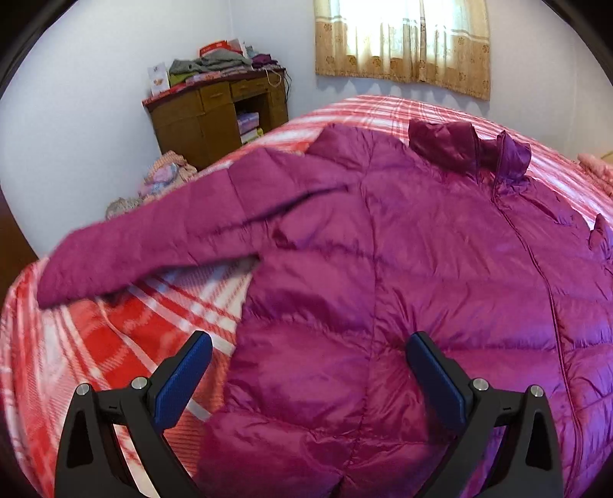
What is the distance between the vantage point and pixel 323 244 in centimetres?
13.5

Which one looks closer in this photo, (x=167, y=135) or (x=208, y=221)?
(x=208, y=221)

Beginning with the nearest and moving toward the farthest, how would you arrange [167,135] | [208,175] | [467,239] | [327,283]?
[327,283]
[467,239]
[208,175]
[167,135]

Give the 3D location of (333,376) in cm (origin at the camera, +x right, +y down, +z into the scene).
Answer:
(1.1, 4.8, 9.1)

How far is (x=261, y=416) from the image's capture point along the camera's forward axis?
0.08 meters

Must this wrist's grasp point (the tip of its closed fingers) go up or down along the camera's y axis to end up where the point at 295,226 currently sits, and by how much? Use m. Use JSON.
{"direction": "up", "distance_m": 0.057}

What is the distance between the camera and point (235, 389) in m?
0.09

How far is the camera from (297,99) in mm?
1797

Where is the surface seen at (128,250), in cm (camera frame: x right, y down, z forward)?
(-15.5, -1.1, 16.1)

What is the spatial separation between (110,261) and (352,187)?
22.4 centimetres

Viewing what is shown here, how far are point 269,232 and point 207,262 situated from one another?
4.5 centimetres

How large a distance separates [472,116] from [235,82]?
4.725 feet

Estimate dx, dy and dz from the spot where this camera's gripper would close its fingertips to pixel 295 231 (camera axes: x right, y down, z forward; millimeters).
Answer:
(-7, -54, 9)

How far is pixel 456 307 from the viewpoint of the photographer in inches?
4.38

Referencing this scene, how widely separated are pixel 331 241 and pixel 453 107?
2079mm

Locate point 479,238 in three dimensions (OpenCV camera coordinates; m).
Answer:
(0.133, -0.019, 0.148)

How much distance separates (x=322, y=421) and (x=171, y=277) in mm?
139

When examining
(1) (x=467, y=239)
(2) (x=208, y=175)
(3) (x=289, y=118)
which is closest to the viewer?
(1) (x=467, y=239)

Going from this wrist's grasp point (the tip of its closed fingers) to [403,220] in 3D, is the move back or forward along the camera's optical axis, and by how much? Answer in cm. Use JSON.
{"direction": "forward", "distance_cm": 3.0}

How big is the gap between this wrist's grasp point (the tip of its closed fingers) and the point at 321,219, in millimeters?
64

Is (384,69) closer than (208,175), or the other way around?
(208,175)

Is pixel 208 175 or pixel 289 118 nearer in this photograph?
pixel 208 175

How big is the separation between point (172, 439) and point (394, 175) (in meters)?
0.26

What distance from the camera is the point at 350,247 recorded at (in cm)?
13.3

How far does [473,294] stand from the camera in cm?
11.6

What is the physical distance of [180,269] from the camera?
15.6 cm

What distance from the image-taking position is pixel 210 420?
0.08m
